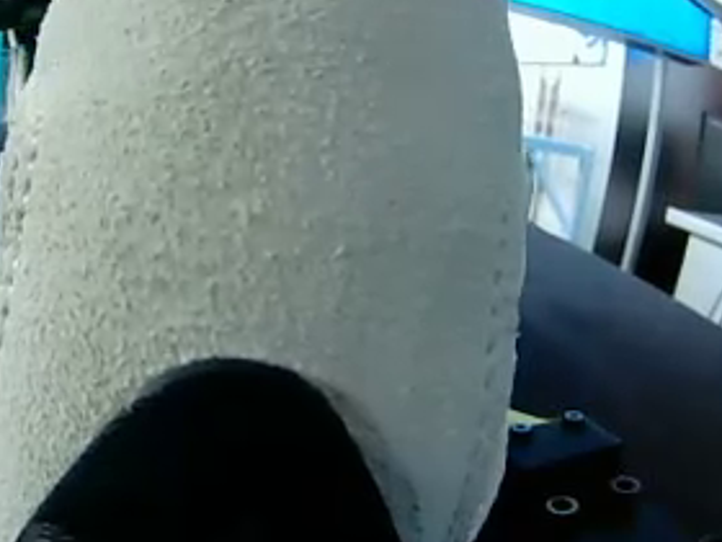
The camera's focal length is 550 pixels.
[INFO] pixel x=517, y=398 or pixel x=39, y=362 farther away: Pixel x=517, y=398.
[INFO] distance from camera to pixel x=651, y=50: 1.64 metres.
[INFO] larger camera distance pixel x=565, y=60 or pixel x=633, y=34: Pixel x=565, y=60.
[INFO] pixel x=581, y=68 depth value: 3.26 metres.
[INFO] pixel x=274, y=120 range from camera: 0.05 metres.
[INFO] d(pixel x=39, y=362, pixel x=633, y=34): 1.92 metres.
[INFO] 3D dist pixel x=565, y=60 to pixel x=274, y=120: 3.90 metres.
